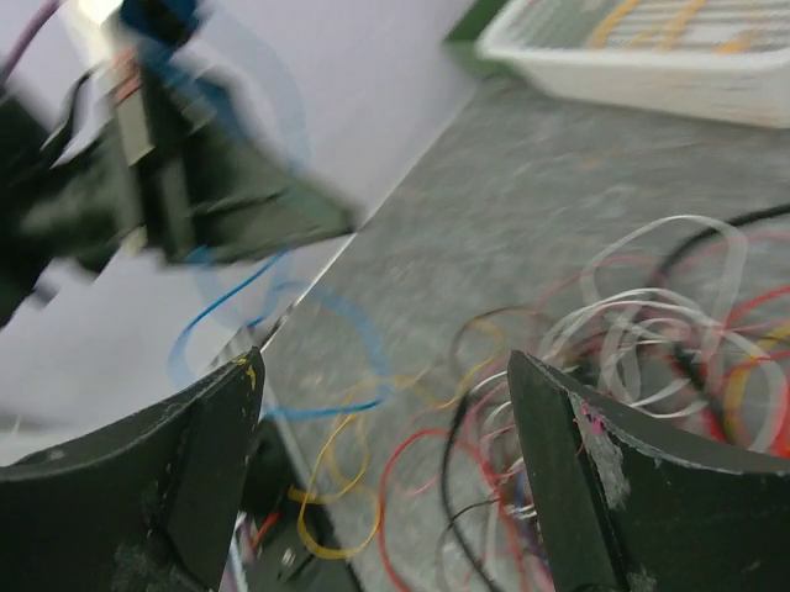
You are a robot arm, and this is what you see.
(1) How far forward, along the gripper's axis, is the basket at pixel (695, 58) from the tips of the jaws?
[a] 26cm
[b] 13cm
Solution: [a] 26cm
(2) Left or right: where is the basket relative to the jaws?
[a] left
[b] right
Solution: [b] right
